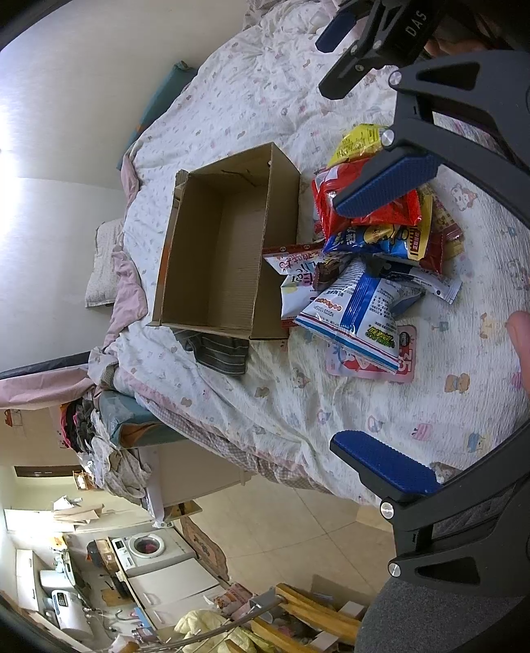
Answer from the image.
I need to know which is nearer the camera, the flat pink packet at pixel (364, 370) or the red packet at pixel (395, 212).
The red packet.
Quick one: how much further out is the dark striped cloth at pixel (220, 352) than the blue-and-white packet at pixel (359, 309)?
Around 8.9 inches.
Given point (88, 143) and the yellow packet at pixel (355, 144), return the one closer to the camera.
The yellow packet at pixel (355, 144).
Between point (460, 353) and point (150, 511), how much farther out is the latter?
Around 19.5 inches.
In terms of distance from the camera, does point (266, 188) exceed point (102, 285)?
No.
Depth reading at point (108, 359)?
Around 33.2 inches.
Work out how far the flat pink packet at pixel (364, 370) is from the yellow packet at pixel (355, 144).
Around 10.3 inches.
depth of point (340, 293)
Around 8.7 inches.
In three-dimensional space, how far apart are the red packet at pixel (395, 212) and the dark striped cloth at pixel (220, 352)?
Around 13.8 inches.
